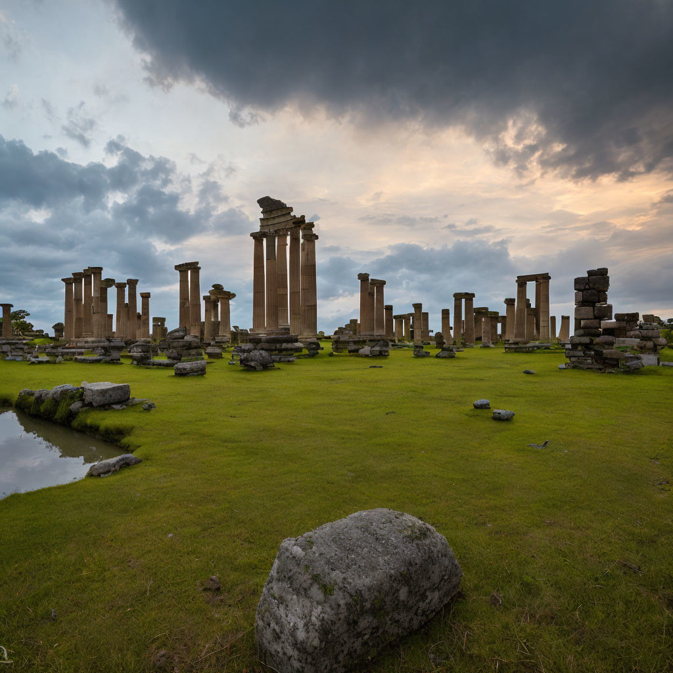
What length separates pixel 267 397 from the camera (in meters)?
10.7

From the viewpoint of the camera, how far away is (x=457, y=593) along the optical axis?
121 inches

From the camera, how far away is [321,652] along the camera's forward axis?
2264 millimetres

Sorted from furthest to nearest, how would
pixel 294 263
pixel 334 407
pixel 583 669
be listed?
pixel 294 263 > pixel 334 407 > pixel 583 669

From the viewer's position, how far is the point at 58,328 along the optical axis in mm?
44750

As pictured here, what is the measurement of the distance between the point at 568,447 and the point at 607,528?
8.24ft

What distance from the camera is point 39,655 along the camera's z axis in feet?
8.56

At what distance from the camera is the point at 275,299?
25.7 meters

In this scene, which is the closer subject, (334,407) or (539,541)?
(539,541)

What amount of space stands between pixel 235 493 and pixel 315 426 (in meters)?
2.99

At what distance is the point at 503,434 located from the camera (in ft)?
23.3

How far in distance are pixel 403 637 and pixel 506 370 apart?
15.5 m

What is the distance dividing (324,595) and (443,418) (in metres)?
6.28

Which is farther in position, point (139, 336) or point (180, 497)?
point (139, 336)

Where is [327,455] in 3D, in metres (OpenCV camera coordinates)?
(-0.13, 1.78, 6.08)

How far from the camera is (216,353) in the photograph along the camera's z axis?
23906 mm

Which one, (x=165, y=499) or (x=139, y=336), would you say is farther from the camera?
(x=139, y=336)

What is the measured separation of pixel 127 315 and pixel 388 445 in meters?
39.8

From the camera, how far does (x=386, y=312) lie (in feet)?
137

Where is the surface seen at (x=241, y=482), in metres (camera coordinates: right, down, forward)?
(-1.21, 1.85, 5.16)

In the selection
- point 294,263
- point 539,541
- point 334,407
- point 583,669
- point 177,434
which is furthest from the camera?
point 294,263

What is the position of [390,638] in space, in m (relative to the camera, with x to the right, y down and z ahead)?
(0.34, 1.92, 2.58)

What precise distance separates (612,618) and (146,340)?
88.4 feet
